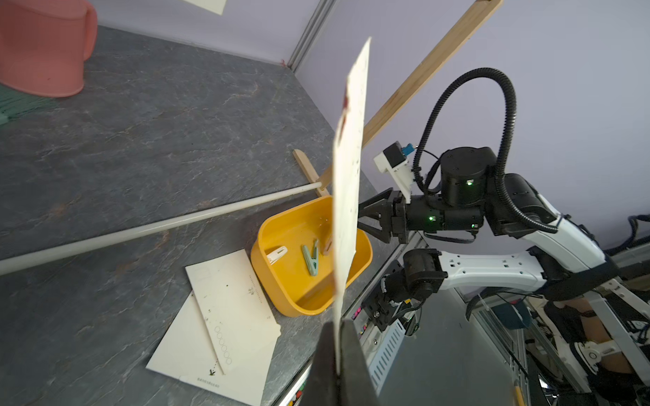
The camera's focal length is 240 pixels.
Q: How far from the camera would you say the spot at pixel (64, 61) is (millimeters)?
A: Around 335 mm.
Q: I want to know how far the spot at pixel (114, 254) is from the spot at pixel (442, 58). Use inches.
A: Best guess: 20.5 in.
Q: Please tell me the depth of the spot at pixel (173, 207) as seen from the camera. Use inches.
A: Close to 14.9 in.
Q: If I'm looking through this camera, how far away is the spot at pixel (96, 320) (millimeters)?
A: Its depth is about 268 mm.
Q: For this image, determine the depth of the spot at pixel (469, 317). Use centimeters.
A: Approximately 71.9 cm.
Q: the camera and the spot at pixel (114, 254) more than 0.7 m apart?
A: no
